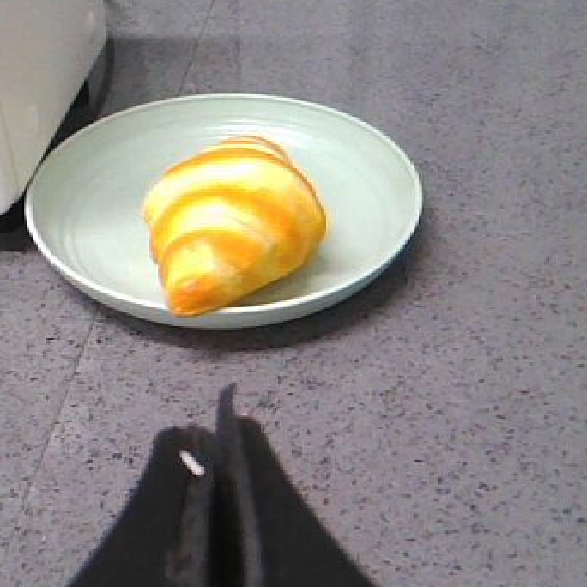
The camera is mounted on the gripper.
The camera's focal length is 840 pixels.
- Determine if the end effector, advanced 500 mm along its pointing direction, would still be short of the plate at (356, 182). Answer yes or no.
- no
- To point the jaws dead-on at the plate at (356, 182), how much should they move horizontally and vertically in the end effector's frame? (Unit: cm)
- Move 8.0 cm right and 4.9 cm down.
